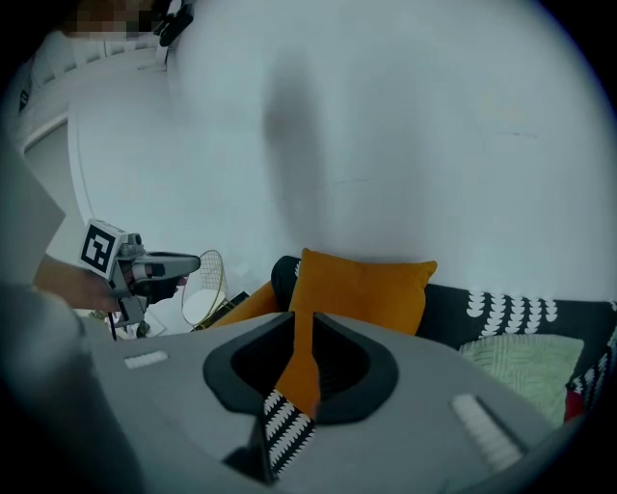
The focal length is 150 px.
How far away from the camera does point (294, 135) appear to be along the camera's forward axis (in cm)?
46.2

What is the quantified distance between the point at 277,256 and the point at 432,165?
0.827m

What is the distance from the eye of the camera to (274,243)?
0.829m

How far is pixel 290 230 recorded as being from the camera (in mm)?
701

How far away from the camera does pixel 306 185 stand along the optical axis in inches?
21.48

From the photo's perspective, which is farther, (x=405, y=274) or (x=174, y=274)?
(x=405, y=274)

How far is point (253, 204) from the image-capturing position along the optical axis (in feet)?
2.567

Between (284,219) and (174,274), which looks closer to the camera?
(174,274)

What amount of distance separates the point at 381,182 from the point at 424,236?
20.0 centimetres

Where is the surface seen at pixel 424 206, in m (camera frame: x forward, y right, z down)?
(0.322, 0.310, -0.101)

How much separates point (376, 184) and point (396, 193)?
0.063 metres

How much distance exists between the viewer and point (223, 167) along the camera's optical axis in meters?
0.799

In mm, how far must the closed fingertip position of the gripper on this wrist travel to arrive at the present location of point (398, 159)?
418

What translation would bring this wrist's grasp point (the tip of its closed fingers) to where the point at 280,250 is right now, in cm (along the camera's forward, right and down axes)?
(72.0, -15.4, -2.0)

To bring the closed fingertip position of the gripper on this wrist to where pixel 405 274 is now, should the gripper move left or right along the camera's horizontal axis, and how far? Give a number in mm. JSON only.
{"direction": "right", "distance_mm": 287}

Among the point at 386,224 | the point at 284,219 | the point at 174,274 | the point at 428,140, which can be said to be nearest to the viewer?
the point at 174,274

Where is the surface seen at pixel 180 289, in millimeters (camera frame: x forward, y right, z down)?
(1131, -1252, 445)

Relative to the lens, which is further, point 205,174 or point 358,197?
point 205,174

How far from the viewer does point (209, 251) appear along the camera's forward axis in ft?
4.225

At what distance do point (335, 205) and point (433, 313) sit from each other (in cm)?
49.3

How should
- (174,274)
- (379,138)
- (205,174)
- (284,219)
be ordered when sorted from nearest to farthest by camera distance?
(174,274)
(379,138)
(284,219)
(205,174)

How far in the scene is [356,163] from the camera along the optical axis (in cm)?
38.7

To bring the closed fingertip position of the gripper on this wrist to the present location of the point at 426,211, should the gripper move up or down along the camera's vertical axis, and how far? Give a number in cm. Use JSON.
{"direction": "up", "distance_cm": 14.1}

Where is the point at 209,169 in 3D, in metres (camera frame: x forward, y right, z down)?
(0.905, -0.741, -0.568)

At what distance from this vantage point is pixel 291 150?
19.79 inches

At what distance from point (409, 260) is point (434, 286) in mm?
134

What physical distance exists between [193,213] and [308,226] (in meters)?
1.328
